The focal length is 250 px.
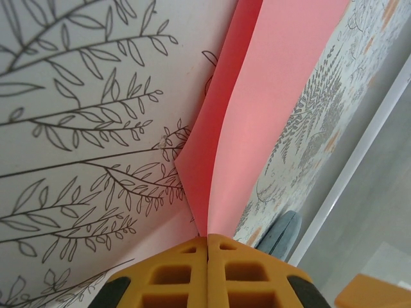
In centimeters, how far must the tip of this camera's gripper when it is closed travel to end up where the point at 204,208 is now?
1.5

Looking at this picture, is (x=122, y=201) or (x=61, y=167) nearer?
(x=61, y=167)

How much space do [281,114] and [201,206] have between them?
7.9 cm

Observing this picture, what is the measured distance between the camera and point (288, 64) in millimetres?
118

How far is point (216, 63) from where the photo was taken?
77mm

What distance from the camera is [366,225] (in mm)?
612

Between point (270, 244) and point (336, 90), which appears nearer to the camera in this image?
point (336, 90)

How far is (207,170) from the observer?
8.8 centimetres

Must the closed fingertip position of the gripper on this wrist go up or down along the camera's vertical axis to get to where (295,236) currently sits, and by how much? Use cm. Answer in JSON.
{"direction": "down", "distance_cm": 7.8}

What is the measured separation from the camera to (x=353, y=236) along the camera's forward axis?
63.3 centimetres

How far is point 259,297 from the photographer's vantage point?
59 mm

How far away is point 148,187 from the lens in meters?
0.08

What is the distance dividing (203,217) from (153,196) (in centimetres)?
2.4

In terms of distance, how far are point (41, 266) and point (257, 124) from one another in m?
0.10

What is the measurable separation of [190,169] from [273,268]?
0.04 metres

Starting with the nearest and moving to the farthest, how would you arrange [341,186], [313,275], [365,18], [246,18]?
[246,18] → [365,18] → [341,186] → [313,275]

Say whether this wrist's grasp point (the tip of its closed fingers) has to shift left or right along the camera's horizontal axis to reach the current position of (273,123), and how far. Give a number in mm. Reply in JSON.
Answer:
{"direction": "right", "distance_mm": 37}

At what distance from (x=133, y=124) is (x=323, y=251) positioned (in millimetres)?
761

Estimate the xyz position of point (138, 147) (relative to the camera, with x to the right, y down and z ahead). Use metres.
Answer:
(-0.017, -0.002, 0.068)

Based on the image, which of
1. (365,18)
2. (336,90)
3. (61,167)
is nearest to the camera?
(61,167)

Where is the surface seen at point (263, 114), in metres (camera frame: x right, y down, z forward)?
(0.029, -0.019, 0.121)

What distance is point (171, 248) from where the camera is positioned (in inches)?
3.14

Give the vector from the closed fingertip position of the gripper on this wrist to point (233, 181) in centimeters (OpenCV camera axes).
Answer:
(1.4, -2.1, 3.5)

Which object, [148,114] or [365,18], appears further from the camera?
[365,18]

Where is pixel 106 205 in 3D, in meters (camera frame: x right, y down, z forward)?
(-0.026, 0.014, 0.069)

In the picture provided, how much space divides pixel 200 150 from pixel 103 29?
48 mm

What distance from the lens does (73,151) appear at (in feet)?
0.17
